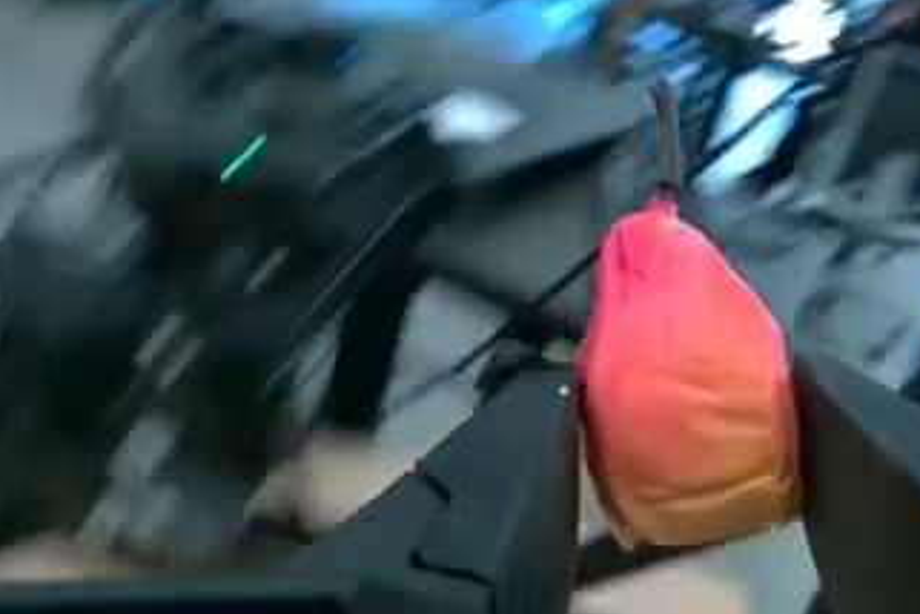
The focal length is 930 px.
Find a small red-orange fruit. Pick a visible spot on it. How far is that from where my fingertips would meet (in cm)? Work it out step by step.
Where the fingertips would meet: at (680, 384), depth ≈ 11.0 cm
Small red-orange fruit: at (680, 385), depth ≈ 9.9 cm
Ahead = object depth - fingertip depth = 9.9 - 11.0 = -1.1 cm
Right of the fingertips ≈ -0.1 cm
Down from the fingertips ≈ -0.2 cm
Distance = sqrt(ahead^2 + right^2 + down^2) = sqrt((-1.1)^2 + (-0.1)^2 + (-0.2)^2) = 1.1 cm
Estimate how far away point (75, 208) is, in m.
0.34
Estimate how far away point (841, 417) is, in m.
0.09
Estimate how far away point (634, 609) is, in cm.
61.3
